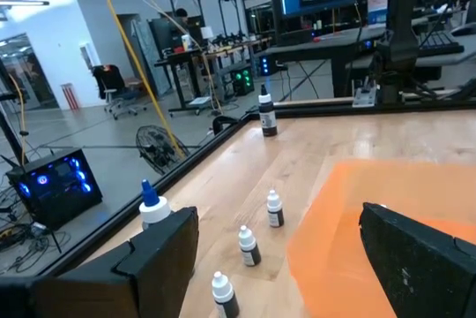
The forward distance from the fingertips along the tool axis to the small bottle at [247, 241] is 0.16 metres.
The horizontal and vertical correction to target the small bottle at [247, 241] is 0.01 metres left and 0.12 metres down.
